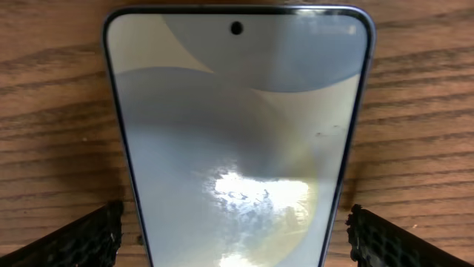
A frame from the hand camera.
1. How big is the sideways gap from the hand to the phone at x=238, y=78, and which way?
right 1 millimetre
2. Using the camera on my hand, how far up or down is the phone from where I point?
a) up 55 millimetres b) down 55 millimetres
a
